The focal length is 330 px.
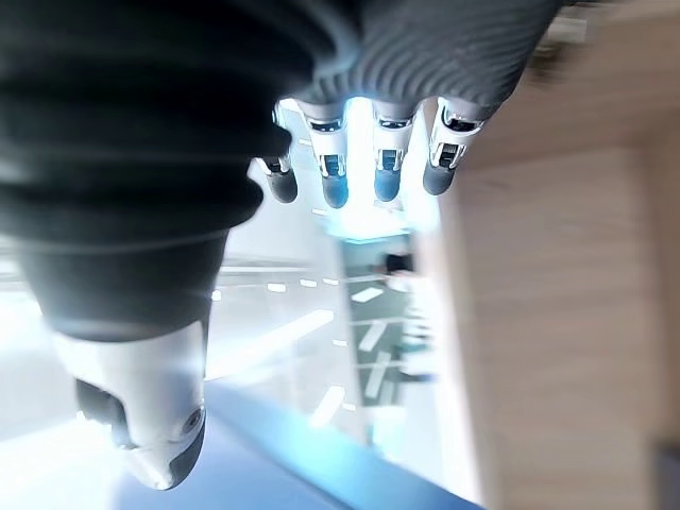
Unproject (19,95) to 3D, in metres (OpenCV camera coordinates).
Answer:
(-0.040, -0.023, 0.043)

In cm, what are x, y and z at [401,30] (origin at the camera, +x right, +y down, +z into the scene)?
(1.6, -4.9, 6.7)

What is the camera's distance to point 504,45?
0.07m

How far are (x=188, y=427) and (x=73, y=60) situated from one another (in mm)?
95

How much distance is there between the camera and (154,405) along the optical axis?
84 mm

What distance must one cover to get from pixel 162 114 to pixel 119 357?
51 millimetres

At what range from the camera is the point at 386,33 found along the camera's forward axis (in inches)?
2.67

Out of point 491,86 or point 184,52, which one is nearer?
point 184,52

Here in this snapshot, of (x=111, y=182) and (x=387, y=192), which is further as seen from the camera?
(x=387, y=192)

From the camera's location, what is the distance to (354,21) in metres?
0.06

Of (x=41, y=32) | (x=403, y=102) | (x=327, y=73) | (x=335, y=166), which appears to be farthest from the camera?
(x=335, y=166)

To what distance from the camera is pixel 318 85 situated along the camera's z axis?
0.08 meters

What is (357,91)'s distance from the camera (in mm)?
89

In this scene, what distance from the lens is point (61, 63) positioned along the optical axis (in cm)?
4.3

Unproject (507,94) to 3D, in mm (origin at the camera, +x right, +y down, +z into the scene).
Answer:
(53, -51, 96)

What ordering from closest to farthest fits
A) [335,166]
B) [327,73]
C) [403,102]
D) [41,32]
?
1. [41,32]
2. [327,73]
3. [403,102]
4. [335,166]

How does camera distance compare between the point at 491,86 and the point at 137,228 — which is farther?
the point at 491,86

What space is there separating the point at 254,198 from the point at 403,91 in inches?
2.02

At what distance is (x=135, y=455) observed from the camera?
9.7cm

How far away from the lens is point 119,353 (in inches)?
2.75

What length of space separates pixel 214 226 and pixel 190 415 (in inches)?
2.56

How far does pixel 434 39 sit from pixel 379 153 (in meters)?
0.09
